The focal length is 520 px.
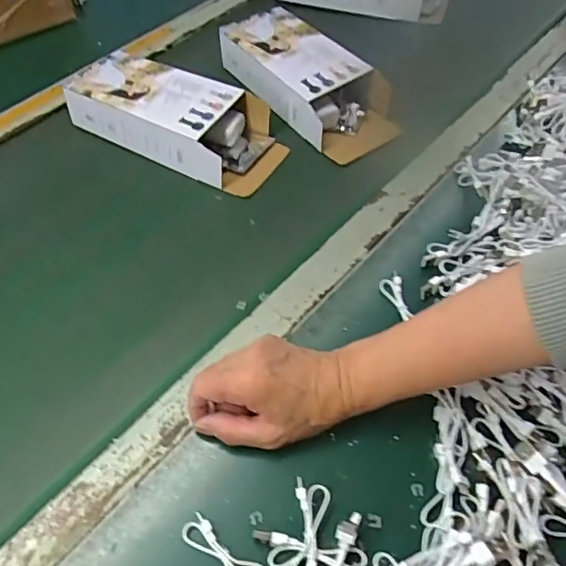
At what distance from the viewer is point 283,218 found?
0.548 meters

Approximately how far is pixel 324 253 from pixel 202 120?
0.669 ft

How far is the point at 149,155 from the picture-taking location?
1.952 ft

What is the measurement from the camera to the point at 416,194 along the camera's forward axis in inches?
21.56

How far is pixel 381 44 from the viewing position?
2.750 feet

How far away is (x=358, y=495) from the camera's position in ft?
1.224

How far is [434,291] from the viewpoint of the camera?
1.524 feet

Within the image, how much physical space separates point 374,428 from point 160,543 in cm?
17.3

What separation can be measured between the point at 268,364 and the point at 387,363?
0.083 m

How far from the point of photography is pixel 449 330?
33.6 centimetres

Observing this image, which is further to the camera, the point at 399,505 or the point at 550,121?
the point at 550,121

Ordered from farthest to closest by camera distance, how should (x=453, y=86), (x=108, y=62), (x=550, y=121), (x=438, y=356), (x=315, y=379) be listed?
1. (x=453, y=86)
2. (x=108, y=62)
3. (x=550, y=121)
4. (x=315, y=379)
5. (x=438, y=356)

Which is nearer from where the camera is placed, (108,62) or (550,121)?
(550,121)

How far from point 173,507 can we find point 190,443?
0.047 metres

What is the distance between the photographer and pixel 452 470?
0.363m

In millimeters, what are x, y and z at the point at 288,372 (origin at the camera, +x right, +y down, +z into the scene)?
(4, 64, 374)

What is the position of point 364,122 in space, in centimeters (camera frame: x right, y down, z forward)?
(9.5, -18.8, 61.2)

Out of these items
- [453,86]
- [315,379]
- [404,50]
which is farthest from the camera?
[453,86]

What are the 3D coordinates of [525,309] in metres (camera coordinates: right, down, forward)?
(0.146, 0.016, 0.315)

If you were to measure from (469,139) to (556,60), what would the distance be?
0.192 m

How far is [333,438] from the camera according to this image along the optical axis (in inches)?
15.55

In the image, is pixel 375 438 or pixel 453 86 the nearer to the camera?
pixel 375 438

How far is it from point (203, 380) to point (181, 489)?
8.0 cm
